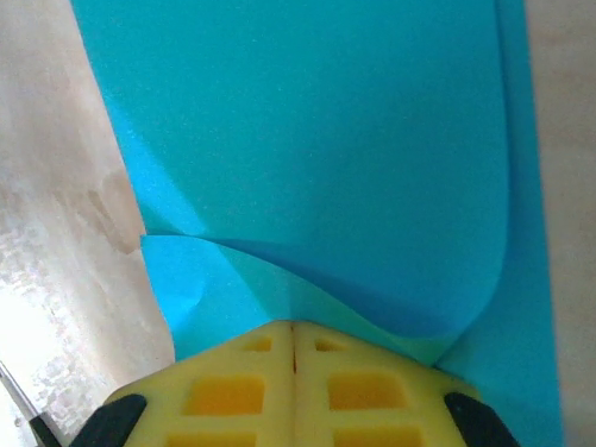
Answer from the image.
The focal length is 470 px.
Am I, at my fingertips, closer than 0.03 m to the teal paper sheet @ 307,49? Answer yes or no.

no

